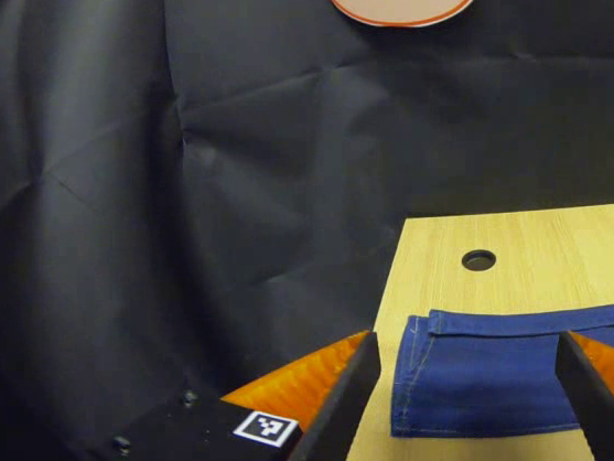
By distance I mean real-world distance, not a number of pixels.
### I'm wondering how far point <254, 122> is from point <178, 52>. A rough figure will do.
~0.20 metres

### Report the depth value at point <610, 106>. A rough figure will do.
Close to 0.36 metres.

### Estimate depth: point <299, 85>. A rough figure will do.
Its depth is about 0.56 metres.

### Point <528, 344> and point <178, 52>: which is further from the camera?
Point <178, 52> is more distant.

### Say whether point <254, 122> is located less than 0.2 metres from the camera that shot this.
no

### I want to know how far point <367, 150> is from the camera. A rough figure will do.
About 0.61 metres from the camera.

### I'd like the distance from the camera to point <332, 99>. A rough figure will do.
I'd estimate 0.56 metres.

